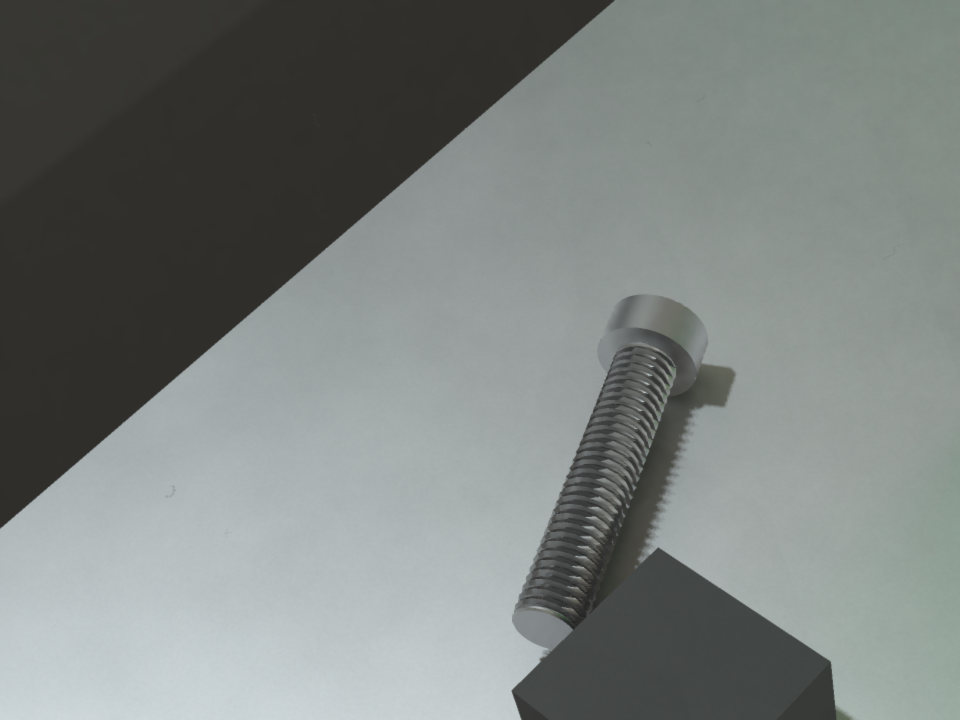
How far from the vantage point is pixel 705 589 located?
36.8 centimetres

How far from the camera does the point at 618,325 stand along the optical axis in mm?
424

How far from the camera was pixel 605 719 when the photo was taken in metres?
0.352

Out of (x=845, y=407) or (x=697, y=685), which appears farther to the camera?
(x=845, y=407)

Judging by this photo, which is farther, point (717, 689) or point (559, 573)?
point (559, 573)

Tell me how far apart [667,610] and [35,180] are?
45.0 cm

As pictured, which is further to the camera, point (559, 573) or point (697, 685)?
point (559, 573)

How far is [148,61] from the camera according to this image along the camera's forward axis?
2.477 feet

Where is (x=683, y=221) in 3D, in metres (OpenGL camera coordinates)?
(0.054, 0.037, -0.477)

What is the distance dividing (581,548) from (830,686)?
0.204 ft

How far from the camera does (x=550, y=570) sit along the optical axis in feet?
1.260

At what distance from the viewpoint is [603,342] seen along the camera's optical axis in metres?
0.428

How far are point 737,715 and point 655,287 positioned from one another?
145 mm

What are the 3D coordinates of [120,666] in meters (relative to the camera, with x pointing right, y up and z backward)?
(-0.084, -0.071, -0.414)

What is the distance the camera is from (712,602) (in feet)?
1.199

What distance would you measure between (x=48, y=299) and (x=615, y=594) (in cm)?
45.7

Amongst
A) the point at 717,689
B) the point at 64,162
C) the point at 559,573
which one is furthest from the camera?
the point at 64,162

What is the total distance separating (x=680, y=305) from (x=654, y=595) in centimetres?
8.4

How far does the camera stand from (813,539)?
0.400 meters

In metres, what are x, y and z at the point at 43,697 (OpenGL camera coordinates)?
(-0.101, -0.078, -0.413)

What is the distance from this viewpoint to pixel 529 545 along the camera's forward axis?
41.4 cm

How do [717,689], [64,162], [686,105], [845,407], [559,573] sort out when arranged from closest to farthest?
[717,689]
[559,573]
[845,407]
[686,105]
[64,162]
